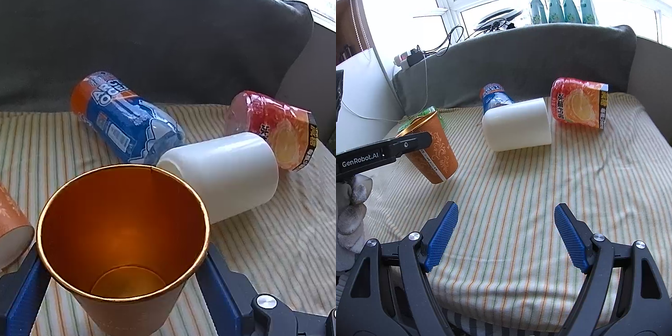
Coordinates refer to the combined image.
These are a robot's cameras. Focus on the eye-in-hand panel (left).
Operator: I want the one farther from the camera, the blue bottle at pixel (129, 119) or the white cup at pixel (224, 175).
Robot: the blue bottle
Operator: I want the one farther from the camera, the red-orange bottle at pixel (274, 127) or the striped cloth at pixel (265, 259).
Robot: the red-orange bottle
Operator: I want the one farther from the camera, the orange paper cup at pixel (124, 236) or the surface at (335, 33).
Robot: the surface at (335, 33)
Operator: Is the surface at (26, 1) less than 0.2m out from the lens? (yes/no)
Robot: no
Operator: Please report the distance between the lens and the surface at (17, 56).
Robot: 0.313m
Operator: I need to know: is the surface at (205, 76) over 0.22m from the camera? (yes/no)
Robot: yes
